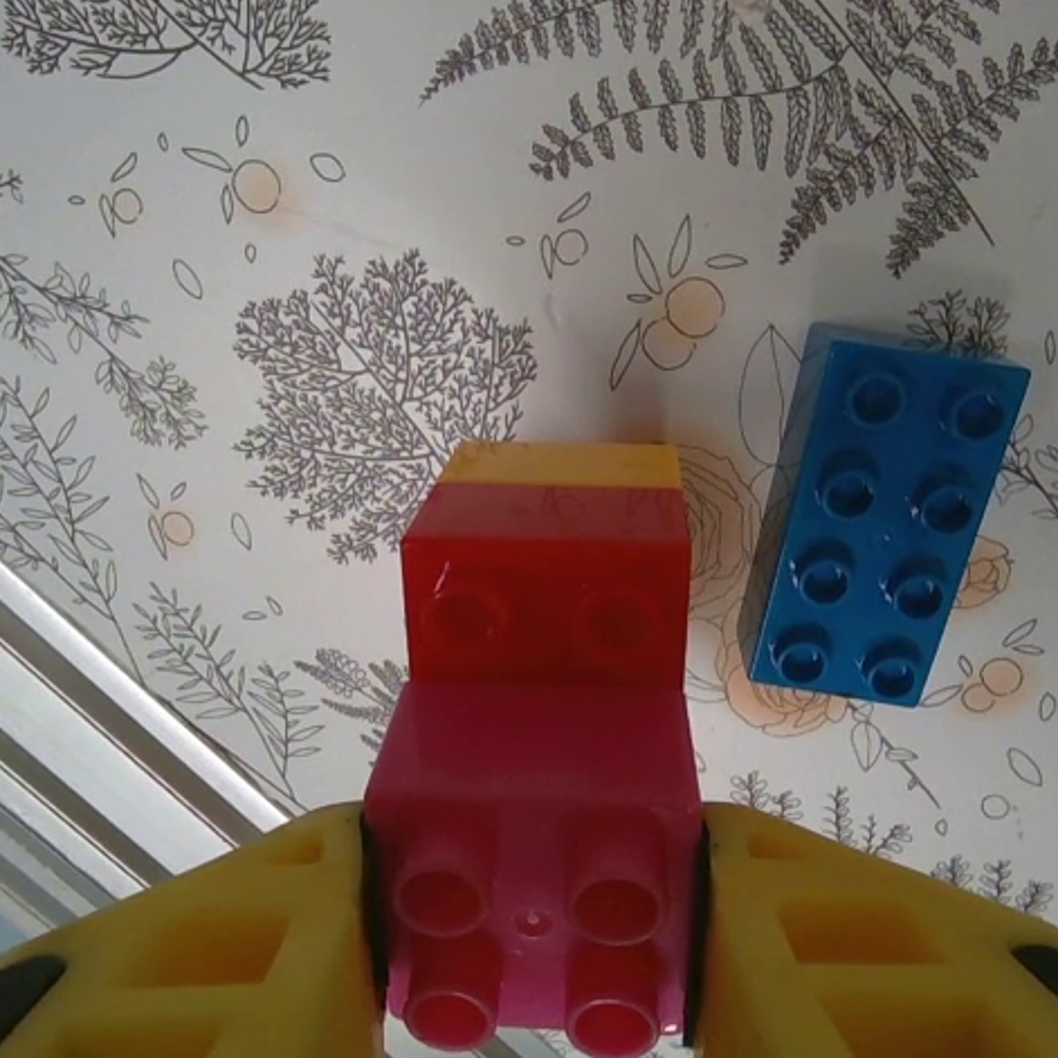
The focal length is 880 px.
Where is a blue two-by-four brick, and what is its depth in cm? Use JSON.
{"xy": [899, 430], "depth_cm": 14.1}
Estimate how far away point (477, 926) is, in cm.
8.1
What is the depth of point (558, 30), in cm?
14.3
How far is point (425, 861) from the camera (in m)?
0.080
